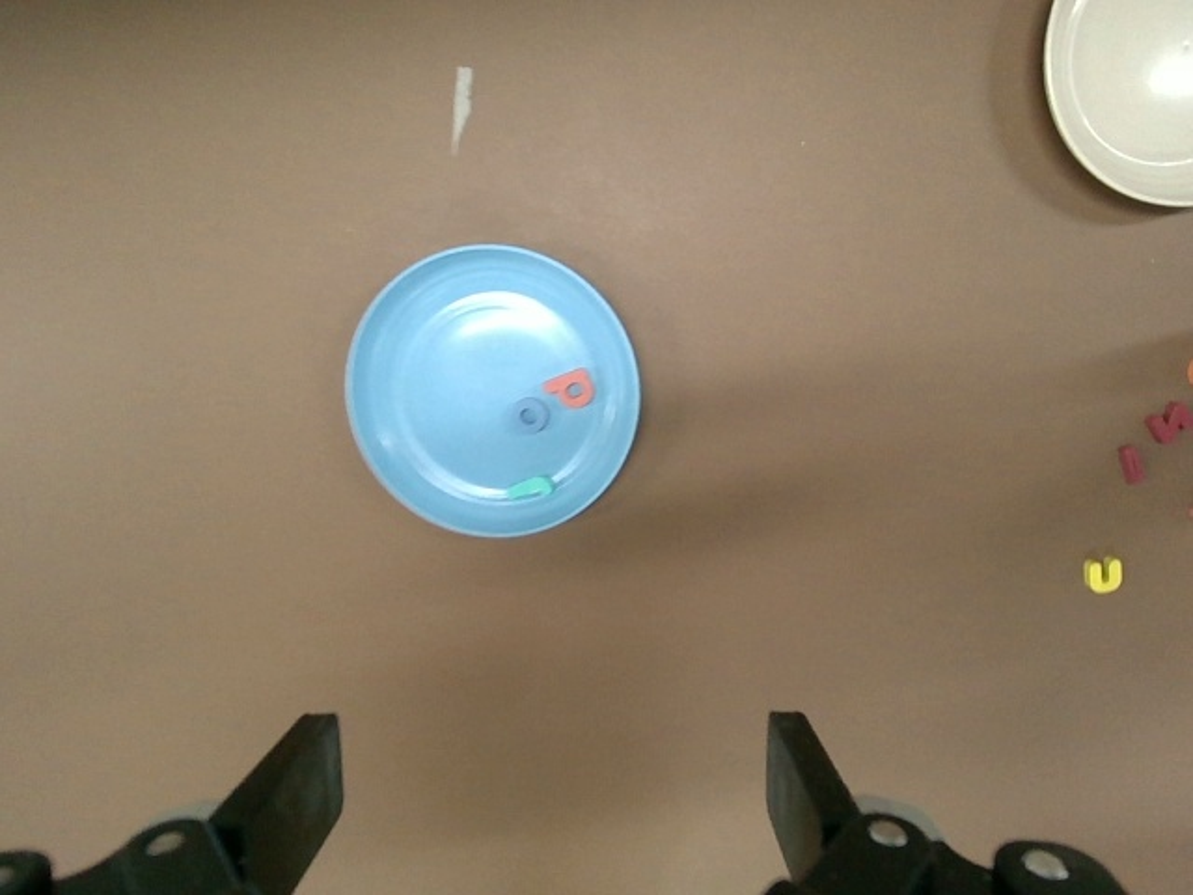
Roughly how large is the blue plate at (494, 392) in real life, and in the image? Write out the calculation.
Actual size ≈ 19.7 cm
Edge pixels: (347, 391), (638, 391)
Apparent size = 638 − 347 = 291 px
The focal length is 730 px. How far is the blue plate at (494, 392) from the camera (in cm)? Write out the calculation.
Distance from the camera = focal length × actual size / apparent size = 730 × 19.7 / 291 = 49.4 cm
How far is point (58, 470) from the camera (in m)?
0.526
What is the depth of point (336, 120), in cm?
47.3
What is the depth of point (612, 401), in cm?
49.7
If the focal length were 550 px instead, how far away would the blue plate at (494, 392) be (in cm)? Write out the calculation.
Distance from the camera = focal length × actual size / apparent size = 550 × 19.7 / 291 = 37.2 cm
